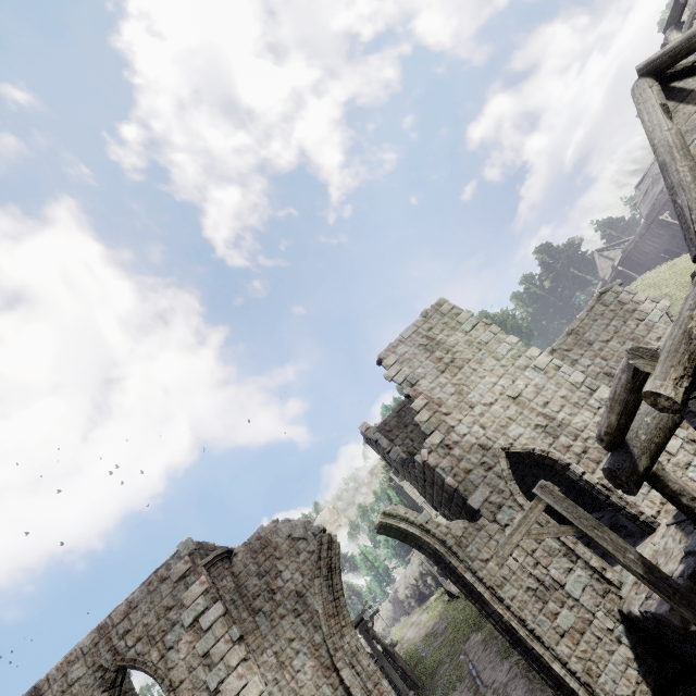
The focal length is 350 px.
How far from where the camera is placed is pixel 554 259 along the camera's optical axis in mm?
61594

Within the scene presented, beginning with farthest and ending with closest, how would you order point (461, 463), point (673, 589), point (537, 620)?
point (461, 463)
point (537, 620)
point (673, 589)

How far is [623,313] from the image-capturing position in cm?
1434

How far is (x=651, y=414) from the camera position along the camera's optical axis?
6.29m

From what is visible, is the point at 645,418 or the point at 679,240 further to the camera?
the point at 679,240

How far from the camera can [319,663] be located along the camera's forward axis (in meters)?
9.09

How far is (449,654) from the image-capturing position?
805 inches

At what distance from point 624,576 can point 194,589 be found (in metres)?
11.8

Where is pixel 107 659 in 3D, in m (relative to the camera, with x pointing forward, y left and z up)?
(9.75, 6.75, -8.73)

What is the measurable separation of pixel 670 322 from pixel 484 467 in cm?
1005

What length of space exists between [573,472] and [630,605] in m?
3.28

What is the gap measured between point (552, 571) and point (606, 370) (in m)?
7.76

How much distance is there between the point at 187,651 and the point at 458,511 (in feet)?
30.4

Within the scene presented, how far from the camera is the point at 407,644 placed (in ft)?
104

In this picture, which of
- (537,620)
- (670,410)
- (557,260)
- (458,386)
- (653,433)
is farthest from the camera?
(557,260)

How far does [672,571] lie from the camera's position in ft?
24.7

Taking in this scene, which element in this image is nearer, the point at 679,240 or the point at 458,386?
the point at 458,386

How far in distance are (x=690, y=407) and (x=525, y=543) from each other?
7249 mm

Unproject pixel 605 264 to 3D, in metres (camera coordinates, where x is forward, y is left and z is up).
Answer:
(46.25, -34.18, 11.06)

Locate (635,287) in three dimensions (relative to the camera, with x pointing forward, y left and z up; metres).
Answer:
(24.88, -20.56, 4.31)

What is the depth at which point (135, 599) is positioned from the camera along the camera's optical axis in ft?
34.3

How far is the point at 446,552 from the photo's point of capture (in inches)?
387

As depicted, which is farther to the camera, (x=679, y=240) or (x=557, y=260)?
(x=557, y=260)
